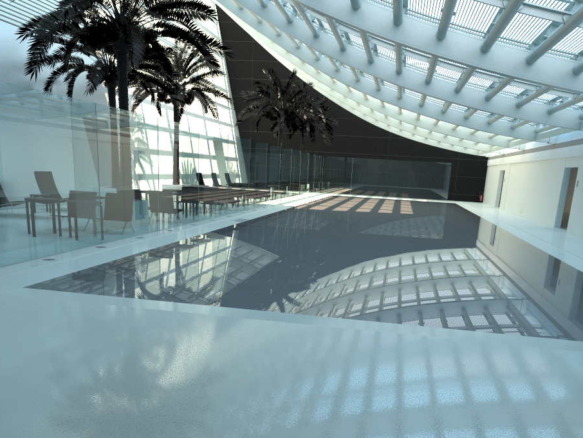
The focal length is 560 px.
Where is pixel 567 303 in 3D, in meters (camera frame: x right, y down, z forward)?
(4.16, 1.24, 8.30)

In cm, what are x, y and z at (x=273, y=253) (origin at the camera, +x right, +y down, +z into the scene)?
(-38, 71, 1176)

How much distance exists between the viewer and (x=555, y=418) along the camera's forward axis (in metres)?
3.91

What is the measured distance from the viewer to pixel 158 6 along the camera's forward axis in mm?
13468

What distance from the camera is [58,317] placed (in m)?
5.97

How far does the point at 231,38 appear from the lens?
4506cm

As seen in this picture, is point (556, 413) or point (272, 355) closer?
point (556, 413)

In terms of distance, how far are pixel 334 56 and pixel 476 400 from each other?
16313 mm

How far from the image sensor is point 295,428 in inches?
141

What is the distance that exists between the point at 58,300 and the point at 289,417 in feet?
13.5

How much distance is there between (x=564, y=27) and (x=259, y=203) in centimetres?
1602

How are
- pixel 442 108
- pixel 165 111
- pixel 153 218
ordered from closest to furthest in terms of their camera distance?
pixel 153 218 → pixel 442 108 → pixel 165 111

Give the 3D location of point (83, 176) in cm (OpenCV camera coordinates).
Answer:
(-386, -75, 1085)

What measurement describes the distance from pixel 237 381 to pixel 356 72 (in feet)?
66.9

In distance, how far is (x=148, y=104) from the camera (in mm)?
29679

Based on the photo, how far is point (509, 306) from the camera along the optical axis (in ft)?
25.7

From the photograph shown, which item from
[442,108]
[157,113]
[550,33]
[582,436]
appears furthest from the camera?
[157,113]

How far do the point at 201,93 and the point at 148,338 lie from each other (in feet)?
70.7

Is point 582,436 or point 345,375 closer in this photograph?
point 582,436

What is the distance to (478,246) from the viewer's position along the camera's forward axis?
49.1 feet

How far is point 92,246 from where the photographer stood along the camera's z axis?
1113 centimetres

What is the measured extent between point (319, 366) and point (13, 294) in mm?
4342

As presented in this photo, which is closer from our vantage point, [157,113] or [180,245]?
[180,245]
